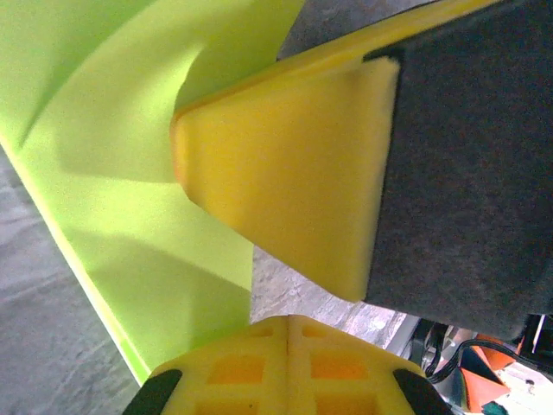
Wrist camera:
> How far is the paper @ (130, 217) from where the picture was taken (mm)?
Approx. 63mm.
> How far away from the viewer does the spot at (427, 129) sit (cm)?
Approx. 4.0cm.
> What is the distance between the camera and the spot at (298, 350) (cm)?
Approx. 7.0cm.
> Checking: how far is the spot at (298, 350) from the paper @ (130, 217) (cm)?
Approx. 4.3cm.
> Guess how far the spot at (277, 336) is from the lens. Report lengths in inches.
Approx. 3.0in.
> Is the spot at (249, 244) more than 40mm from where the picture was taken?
Yes.
